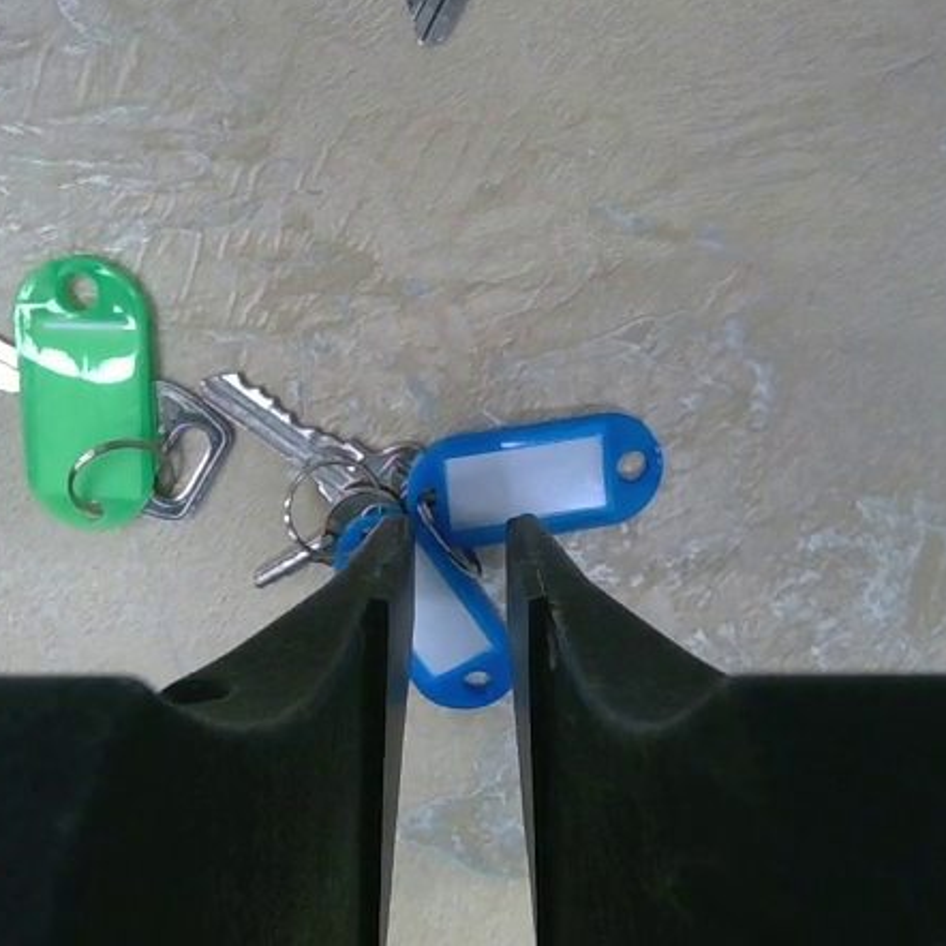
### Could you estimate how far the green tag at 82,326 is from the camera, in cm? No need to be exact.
14 cm

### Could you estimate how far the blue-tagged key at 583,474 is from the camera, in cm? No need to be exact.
16 cm

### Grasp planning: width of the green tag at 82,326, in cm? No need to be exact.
2 cm

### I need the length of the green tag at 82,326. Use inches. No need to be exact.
2 in

